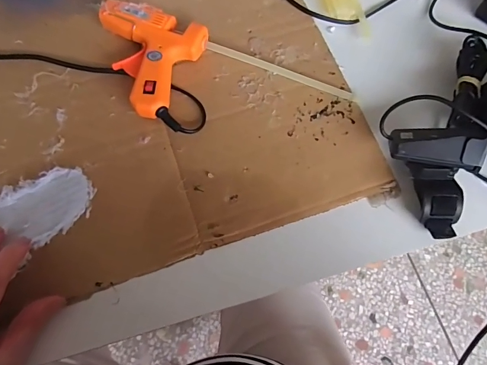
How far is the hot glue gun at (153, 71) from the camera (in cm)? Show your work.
Edge pixels: (99, 9), (205, 49)
Actual size ≈ 11.4 cm
Size in pixels = √((205 − 99)² + (49 − 9)²) = 113 px
Focal length ≈ 360 px
Distance from the camera = focal length × actual size / size in pixels = 360 × 11.4 / 113 = 36.3 cm
